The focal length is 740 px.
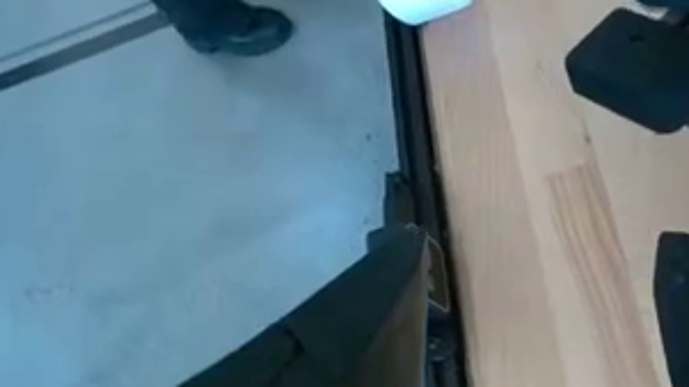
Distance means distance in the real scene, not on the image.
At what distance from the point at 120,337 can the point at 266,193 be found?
0.424 metres

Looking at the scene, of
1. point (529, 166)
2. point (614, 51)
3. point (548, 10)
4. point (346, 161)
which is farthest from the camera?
point (346, 161)

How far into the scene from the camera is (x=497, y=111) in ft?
1.558

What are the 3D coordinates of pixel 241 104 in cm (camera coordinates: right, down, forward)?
(-24.0, -21.8, 186.3)

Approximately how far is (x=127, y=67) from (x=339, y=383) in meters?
2.164

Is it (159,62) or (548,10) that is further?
(159,62)

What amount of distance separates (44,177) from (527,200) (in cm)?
183.3

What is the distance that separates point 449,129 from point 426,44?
3.02 inches

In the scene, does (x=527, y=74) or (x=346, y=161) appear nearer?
(x=527, y=74)

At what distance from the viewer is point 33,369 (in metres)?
1.772

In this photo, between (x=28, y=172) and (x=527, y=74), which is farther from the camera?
(x=28, y=172)

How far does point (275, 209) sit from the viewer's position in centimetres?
166.8

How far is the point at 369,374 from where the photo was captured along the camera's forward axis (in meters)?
0.074

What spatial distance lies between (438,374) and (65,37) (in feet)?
7.067

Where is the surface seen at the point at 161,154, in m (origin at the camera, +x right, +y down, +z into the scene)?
(-0.431, -0.098, 1.904)

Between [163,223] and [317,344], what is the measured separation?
1.769m

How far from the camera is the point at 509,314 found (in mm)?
413

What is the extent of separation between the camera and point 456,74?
1.654ft

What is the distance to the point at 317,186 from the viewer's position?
5.399ft

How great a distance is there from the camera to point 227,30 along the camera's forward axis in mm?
1936

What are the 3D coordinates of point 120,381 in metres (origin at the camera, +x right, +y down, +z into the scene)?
(-0.444, 0.378, 1.651)

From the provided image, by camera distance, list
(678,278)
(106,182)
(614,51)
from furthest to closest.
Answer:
(106,182), (614,51), (678,278)

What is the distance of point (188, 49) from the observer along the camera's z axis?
2046 mm
